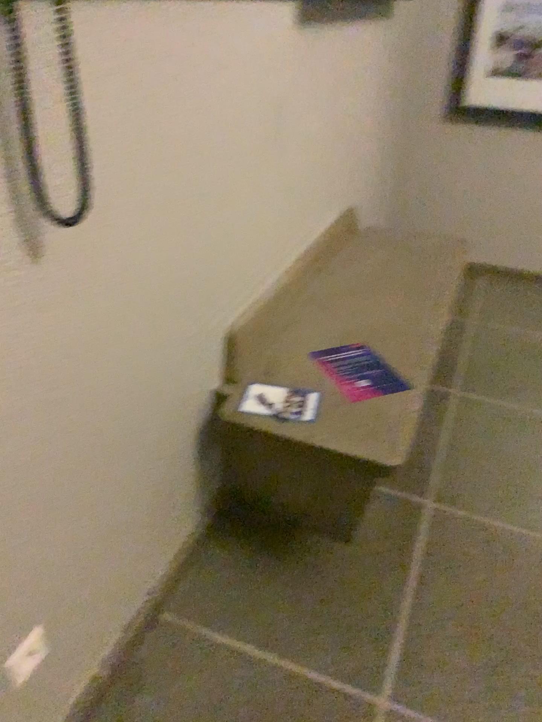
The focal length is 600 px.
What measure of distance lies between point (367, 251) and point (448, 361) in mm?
617

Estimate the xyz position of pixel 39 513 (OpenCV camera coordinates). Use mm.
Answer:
(-402, 280, 1048)

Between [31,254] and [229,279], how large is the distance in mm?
770

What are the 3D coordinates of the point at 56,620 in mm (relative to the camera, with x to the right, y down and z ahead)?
(-417, 523, 1173)

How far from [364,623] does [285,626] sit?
0.67ft

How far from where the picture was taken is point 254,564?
1.71m

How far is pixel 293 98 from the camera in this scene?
175 cm

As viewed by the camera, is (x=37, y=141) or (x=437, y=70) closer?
(x=37, y=141)

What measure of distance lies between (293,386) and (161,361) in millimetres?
457

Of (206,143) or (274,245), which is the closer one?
(206,143)

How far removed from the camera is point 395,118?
328 centimetres

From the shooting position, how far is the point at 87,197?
3.12 ft

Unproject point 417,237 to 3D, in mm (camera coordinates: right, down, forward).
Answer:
(679, -534, 2752)

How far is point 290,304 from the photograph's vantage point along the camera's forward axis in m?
2.03

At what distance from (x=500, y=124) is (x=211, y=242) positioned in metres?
2.40

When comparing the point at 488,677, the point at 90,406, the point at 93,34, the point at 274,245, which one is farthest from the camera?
the point at 274,245

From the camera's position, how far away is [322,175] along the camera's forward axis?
2203 millimetres

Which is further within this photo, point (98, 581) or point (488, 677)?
point (488, 677)

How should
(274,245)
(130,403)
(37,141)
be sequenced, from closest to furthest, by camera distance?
(37,141)
(130,403)
(274,245)

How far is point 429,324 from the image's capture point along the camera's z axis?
2.01 meters

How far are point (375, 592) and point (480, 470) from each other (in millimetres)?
664

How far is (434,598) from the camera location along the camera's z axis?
1.63 metres

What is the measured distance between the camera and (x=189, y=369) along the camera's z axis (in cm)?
150
